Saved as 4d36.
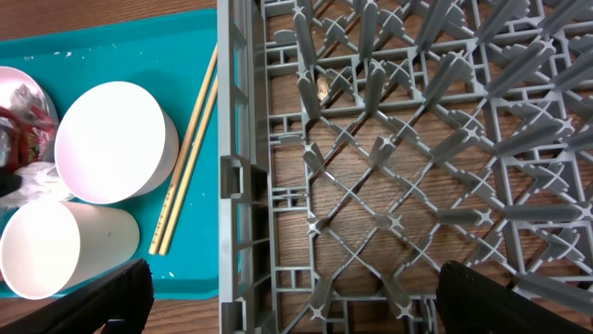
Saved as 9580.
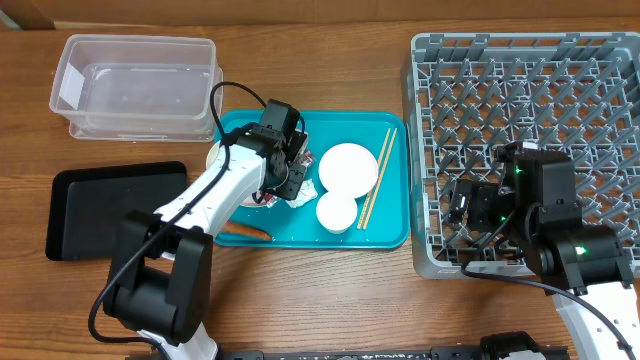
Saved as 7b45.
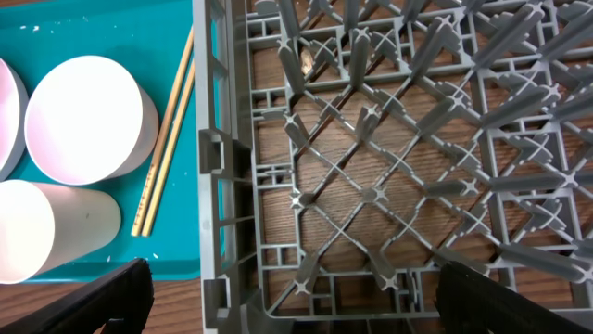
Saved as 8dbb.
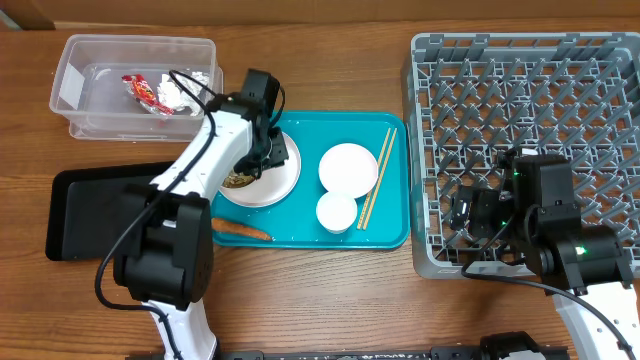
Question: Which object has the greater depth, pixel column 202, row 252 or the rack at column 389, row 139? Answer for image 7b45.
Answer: the rack at column 389, row 139

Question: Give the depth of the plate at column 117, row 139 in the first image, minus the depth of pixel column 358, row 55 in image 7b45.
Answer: 4.0 inches

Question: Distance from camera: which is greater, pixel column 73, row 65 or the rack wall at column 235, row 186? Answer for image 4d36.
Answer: pixel column 73, row 65

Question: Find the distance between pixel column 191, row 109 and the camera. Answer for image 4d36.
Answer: 12.9 inches

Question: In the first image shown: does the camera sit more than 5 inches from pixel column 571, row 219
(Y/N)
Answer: Y

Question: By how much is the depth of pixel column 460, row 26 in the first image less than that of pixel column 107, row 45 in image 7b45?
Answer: 2.3 inches

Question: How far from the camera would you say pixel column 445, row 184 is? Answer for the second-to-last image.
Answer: 8.5 inches

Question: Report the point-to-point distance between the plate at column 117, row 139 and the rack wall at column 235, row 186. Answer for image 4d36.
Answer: 6.9 inches

